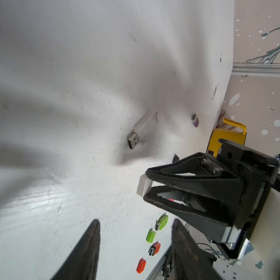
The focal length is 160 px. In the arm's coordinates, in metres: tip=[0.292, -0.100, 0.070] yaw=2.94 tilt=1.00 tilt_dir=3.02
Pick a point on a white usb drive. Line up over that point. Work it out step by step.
White usb drive: at (142, 128)
Spot straight below the gripper: (76, 190)
Gap right in the image ≈ 0.083 m
Gap up in the image ≈ 0.023 m
Image right, in the arm's axes = (cos(yaw), sin(yaw)) = (cos(2.94), sin(2.94)) = (-0.980, 0.200)
Image up, in the arm's axes = (-sin(yaw), cos(yaw)) = (-0.200, -0.980)
Move = gap right · image right + gap up · image up = 0.083 · (-0.980, 0.200) + 0.023 · (-0.200, -0.980) = (-0.086, -0.006) m
New position = tip + move = (0.292, -0.100) + (-0.086, -0.006) = (0.206, -0.106) m
Distance to move = √((-0.086)² + (-0.006)²) = 0.086 m
Lined up before moving (within 0.02 m)? 0.086 ≥ 0.02, so no
